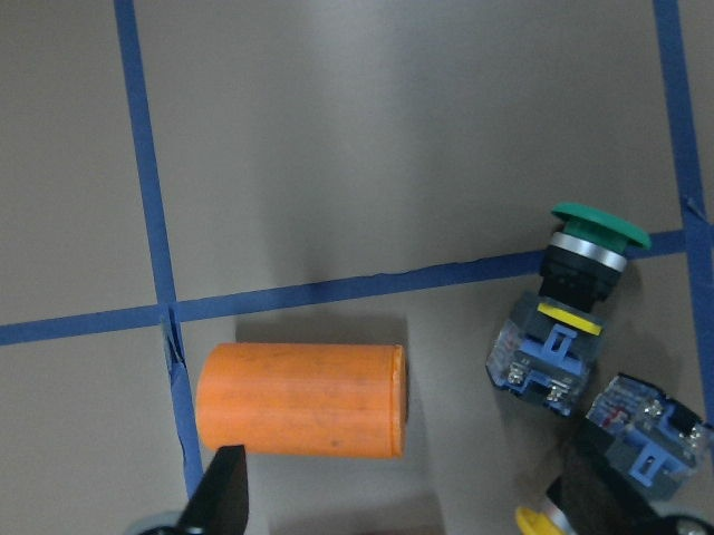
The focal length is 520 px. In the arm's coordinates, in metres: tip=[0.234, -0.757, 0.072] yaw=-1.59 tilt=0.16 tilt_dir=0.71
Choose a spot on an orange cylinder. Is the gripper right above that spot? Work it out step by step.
Orange cylinder: at (273, 398)
Spot straight below the gripper: (404, 421)
Error right in the picture: about -0.050 m
Error up in the picture: about 0.008 m
Picture right, in the arm's axes = (cos(yaw), sin(yaw)) = (cos(-1.59), sin(-1.59)) = (-0.019, -1.000)
Picture up, in the arm's axes = (-sin(yaw), cos(yaw)) = (1.000, -0.019)
Move = error right * picture right + error up * picture up = -0.050 * (-0.019, -1.000) + 0.008 * (1.000, -0.019) = (0.009, 0.050) m
Goal = tip + move = (0.234, -0.757) + (0.009, 0.050) = (0.243, -0.707) m
Distance to move = sqrt(0.009^2 + 0.050^2) = 0.051 m
Lined up (within 0.02 m)? 0.051 >= 0.02, so no
